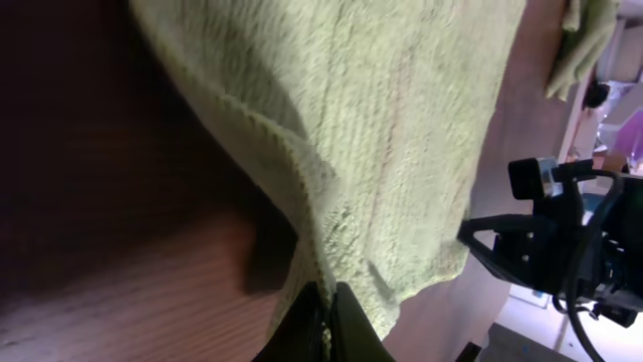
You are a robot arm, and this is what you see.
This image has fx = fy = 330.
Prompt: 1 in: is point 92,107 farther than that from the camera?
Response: Yep

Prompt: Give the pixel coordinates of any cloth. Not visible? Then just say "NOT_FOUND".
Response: 382,131

